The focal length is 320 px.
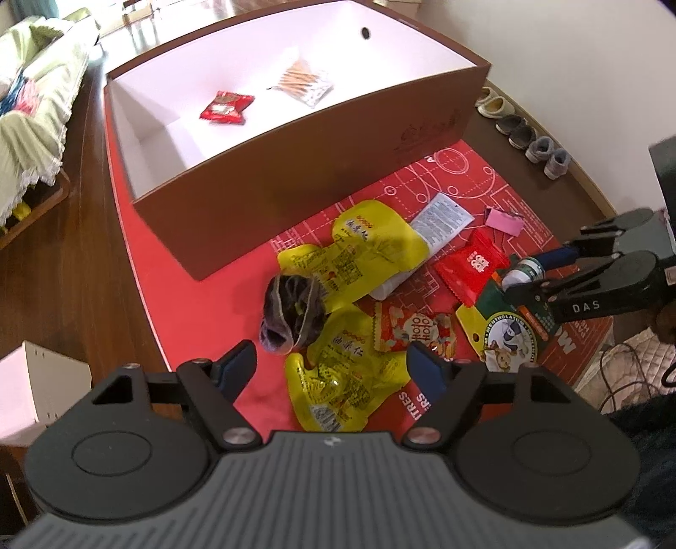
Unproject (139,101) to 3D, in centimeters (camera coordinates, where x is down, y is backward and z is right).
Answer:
(-20.5, -29.1, -23.5)

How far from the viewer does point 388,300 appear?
25.7 centimetres

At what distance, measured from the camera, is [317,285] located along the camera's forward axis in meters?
0.208

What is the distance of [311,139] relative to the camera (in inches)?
7.99

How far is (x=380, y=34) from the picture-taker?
33.4 centimetres

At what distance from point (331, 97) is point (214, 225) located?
262mm

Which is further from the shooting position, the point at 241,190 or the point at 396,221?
the point at 396,221

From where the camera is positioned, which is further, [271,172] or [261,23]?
[261,23]

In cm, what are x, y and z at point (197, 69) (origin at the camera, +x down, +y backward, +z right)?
(-24.8, -30.6, -16.8)

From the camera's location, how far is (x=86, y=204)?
1083 mm

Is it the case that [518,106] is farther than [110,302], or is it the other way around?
[518,106]

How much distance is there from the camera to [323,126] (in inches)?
7.83

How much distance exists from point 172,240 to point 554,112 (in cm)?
185.7

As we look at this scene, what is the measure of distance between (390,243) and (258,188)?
0.108 metres

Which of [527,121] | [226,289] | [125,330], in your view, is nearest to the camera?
[226,289]

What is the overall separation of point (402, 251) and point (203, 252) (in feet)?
0.508

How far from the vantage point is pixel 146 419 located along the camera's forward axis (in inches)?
2.30

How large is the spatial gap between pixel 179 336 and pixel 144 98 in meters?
0.289

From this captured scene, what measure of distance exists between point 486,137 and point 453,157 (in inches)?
52.13

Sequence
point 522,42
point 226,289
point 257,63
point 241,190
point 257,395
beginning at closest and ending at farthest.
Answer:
1. point 241,190
2. point 257,395
3. point 226,289
4. point 257,63
5. point 522,42

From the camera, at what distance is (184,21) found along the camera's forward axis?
2.069 meters

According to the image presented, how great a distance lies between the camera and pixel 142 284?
0.260m

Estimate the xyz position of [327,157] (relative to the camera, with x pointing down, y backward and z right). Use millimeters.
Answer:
(-85, -230, -4)
